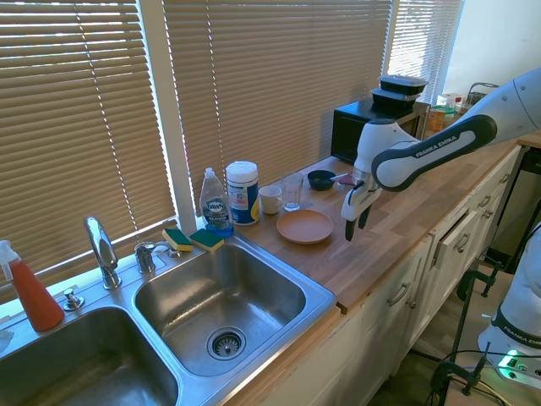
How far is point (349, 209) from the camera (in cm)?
89.5
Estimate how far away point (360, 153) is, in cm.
88.2
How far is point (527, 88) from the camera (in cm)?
61.9
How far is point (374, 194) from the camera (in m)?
0.980
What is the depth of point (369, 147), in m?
0.854
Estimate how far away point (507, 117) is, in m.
0.646
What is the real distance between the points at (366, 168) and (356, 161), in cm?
4.0
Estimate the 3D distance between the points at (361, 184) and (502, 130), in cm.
33.4
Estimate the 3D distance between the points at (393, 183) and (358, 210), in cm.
17.5
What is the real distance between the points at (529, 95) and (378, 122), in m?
0.303
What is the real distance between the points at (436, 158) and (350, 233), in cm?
34.8
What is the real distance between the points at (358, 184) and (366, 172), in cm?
3.8
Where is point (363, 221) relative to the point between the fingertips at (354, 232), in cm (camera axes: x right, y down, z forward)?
3.2, -3.3, 1.3
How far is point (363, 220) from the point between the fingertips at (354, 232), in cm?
4.8
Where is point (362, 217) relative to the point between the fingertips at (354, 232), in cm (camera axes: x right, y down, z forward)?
2.6, -4.3, 1.2
